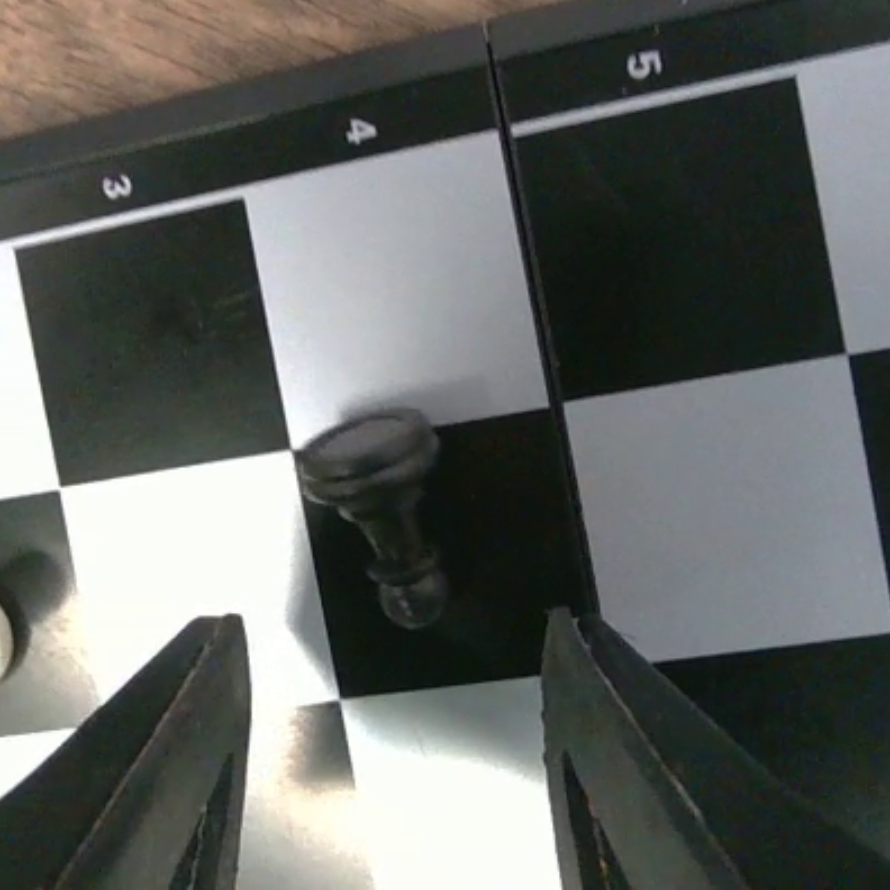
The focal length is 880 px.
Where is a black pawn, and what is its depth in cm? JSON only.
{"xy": [380, 513], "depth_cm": 10.4}
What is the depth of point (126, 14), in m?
0.126
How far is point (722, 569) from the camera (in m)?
0.100
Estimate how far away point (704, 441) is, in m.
0.100
